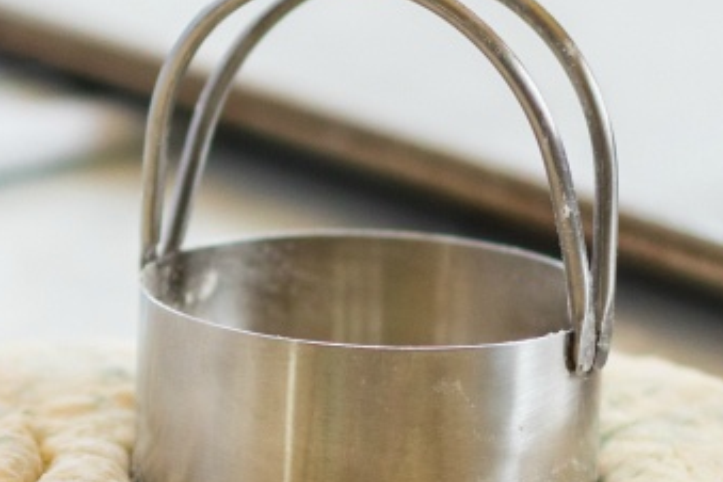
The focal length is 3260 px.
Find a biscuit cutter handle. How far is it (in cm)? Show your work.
Location: (483, 37)
Opposite edges: (175, 50), (615, 173)
Span in the image = √((615 - 175)² + (173 - 50)²) = 457 px
Actual span ≈ 6.1 cm
Depth = focal length · actual span / span in the image = 3260 · 6.1 / 457 = 43.5 cm
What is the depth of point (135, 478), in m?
0.47
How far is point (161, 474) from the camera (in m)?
0.46
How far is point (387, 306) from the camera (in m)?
0.50
